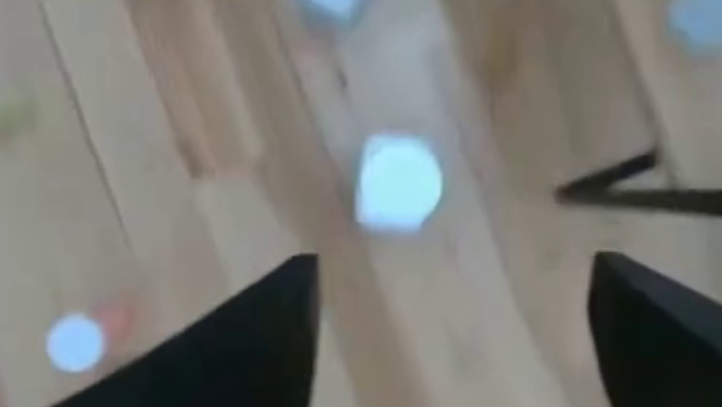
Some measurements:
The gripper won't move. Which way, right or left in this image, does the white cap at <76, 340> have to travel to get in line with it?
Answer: Right
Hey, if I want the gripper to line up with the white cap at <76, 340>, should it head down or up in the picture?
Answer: Down
